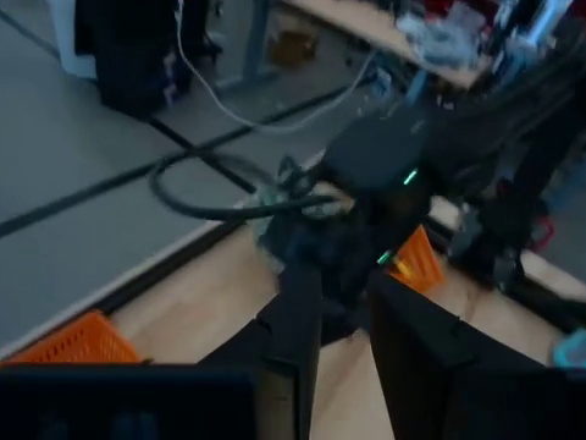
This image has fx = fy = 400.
Estimate depth: point x=28, y=295. Answer in cm. Tell me briefly. I'd estimate 135 cm.
Estimate depth: point x=473, y=219. Answer in cm. Tell me briefly. I'd estimate 80 cm.
Estimate depth: point x=263, y=75. Answer in cm. Tell me briefly. I'd estimate 324 cm.
Estimate depth: point x=503, y=318. Answer in cm. Tell me briefly. I'd estimate 67 cm.
Estimate depth: point x=92, y=65. Answer in cm. Tell me briefly. I'd estimate 244 cm.
Estimate depth: point x=149, y=139. Answer in cm. Tell me briefly. I'd estimate 222 cm.
